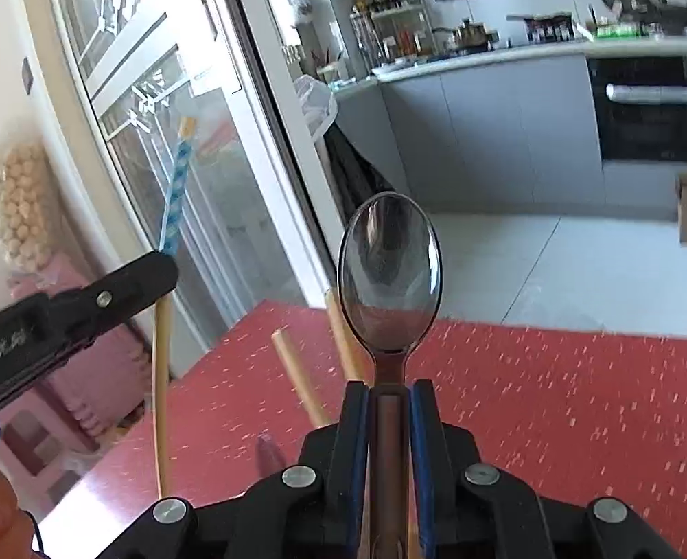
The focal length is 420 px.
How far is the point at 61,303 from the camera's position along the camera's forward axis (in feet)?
0.361

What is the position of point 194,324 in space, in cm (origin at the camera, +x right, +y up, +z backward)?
(-42.9, -12.6, -115.8)

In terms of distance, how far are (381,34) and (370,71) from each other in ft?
0.811

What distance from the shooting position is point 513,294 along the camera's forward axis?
1414 millimetres

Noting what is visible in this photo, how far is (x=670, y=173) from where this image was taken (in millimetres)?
1273

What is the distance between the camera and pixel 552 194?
170.0 centimetres

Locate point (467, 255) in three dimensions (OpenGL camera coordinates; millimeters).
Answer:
(524, 102, -1738)

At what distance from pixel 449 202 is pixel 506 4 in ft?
3.695

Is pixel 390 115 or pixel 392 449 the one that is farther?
pixel 390 115

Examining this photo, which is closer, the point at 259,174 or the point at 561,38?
the point at 259,174

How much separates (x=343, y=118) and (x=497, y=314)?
1.157 metres

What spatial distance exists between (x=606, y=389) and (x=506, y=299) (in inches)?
44.82

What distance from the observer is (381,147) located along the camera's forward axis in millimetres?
2065

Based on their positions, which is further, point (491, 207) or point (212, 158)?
point (491, 207)

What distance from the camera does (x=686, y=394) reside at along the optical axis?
0.272 metres

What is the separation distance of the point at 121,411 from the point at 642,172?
2229 mm

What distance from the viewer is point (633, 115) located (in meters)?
1.262

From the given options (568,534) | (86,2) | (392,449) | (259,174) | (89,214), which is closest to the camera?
(568,534)

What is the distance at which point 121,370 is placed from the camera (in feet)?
4.488

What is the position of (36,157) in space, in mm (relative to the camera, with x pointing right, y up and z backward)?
(-1084, 424, -1146)

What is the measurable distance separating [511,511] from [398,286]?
74mm

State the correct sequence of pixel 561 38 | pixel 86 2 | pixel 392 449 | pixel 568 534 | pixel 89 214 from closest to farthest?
1. pixel 568 534
2. pixel 392 449
3. pixel 86 2
4. pixel 89 214
5. pixel 561 38

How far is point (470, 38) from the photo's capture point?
173.1 centimetres
